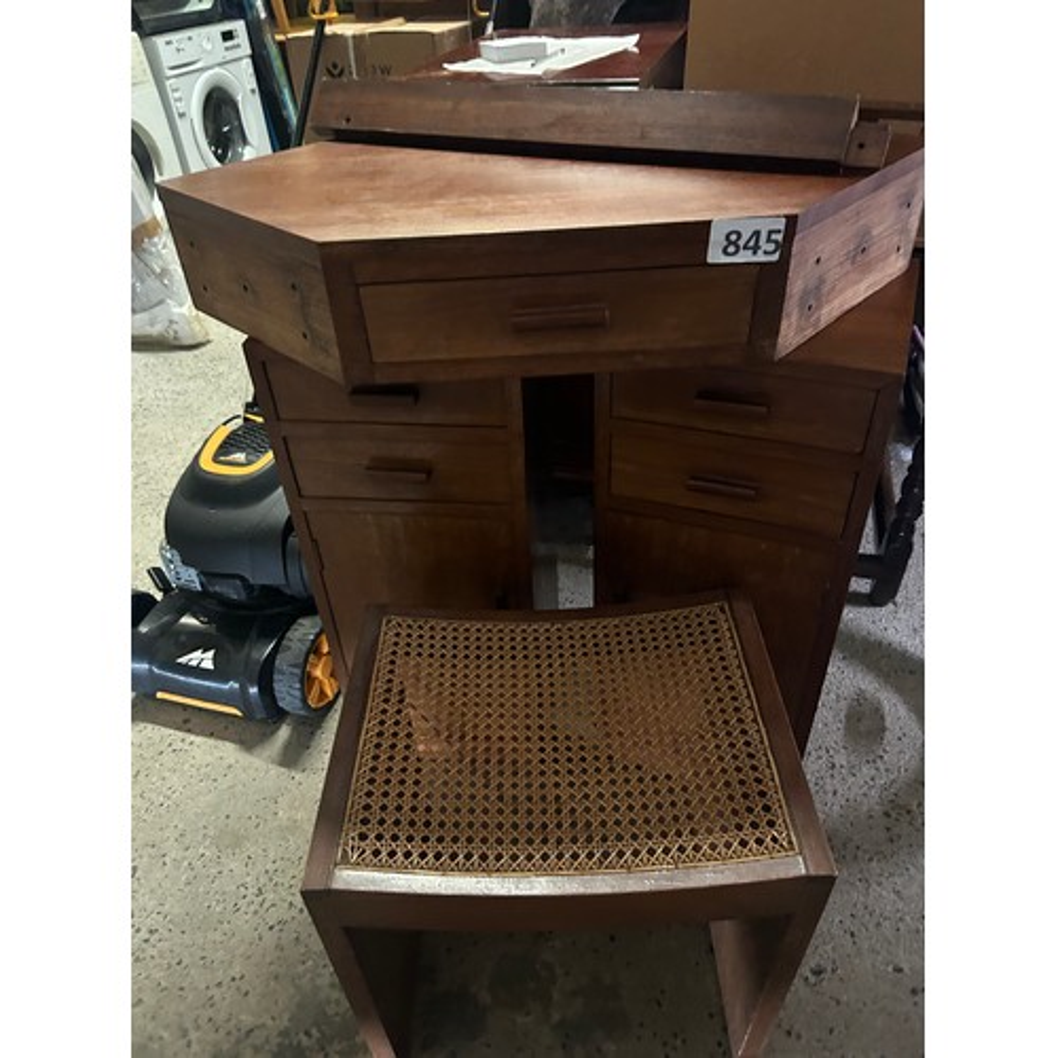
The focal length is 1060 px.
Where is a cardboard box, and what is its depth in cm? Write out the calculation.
Location: (335, 51)
Edges: (288, 68), (403, 20)
Apparent size = √((403 − 288)² + (68 − 20)²) = 125 px
Real size ≈ 39.6 cm
Distance = focal length × real size / apparent size = 1060 × 39.6 / 125 = 335.8 cm
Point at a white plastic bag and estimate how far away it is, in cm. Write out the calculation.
Location: (157, 278)
Edges: (132, 161), (176, 345)
Apparent size = √((176 − 132)² + (345 − 161)²) = 189 px
Real size ≈ 57.7 cm
Distance = focal length × real size / apparent size = 1060 × 57.7 / 189 = 323.6 cm
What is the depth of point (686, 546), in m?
1.62
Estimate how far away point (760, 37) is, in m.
1.61
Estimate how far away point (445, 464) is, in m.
1.56
